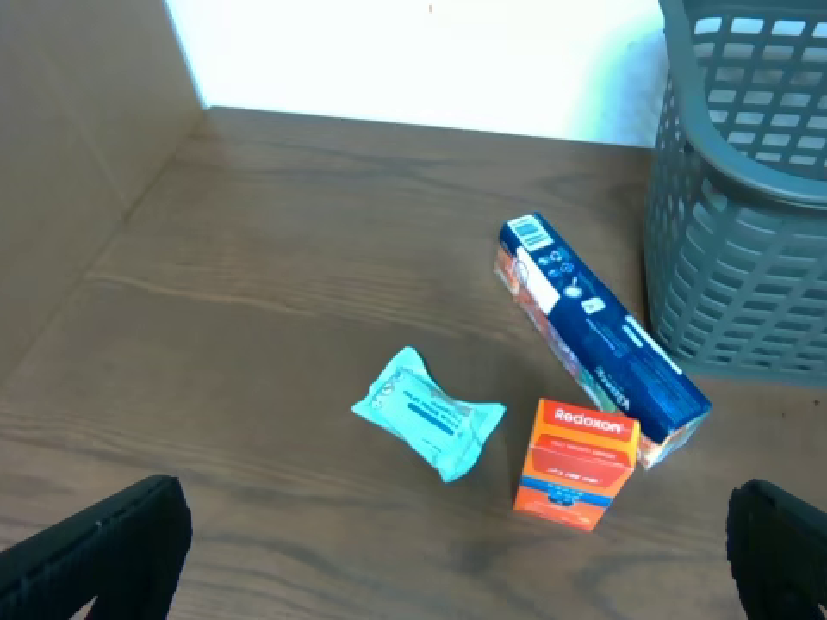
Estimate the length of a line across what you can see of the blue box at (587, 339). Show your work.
Actual size: about 8.0 cm
Edges: (560, 361), (625, 310)
Size in the image = sqrt((625 - 560)^2 + (361 - 310)^2) = 83 px
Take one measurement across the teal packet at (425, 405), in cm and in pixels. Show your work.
Actual size: about 11.9 cm
Edges: (382, 372), (481, 449)
Size in the image = sqrt((481 - 382)^2 + (449 - 372)^2) = 125 px
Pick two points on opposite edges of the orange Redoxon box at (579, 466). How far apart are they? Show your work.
Actual size: about 6.7 cm
Edges: (528, 454), (628, 478)
Size in the image = sqrt((628 - 528)^2 + (478 - 454)^2) = 103 px
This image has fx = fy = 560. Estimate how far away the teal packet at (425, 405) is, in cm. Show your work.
Depth = focal length * actual size / size in the image = 560 * 11.9 / 125 = 53.3 cm
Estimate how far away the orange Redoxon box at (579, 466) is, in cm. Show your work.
Depth = focal length * actual size / size in the image = 560 * 6.7 / 103 = 36.4 cm
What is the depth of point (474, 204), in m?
0.706
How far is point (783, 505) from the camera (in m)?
0.080
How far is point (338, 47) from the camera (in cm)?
73.3
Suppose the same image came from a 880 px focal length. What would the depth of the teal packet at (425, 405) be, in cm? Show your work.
Depth = focal length * actual size / size in the image = 880 * 11.9 / 125 = 83.8 cm
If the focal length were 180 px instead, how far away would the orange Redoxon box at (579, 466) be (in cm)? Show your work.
Depth = focal length * actual size / size in the image = 180 * 6.7 / 103 = 11.7 cm
